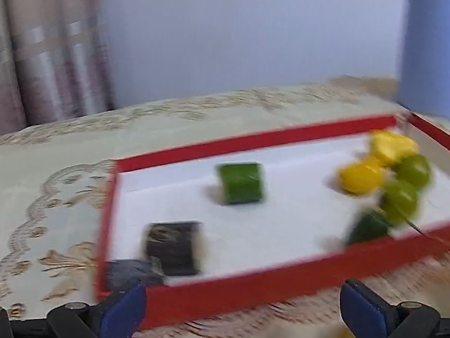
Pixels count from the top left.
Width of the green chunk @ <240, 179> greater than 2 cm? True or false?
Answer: True
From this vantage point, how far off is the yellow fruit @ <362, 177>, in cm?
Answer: Approximately 31.2 cm
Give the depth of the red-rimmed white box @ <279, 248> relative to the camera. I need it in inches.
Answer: Approximately 10.5 in
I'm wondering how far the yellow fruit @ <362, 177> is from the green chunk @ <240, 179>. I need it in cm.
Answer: Approximately 10.3 cm
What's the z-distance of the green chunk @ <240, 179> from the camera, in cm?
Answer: Approximately 30.5 cm
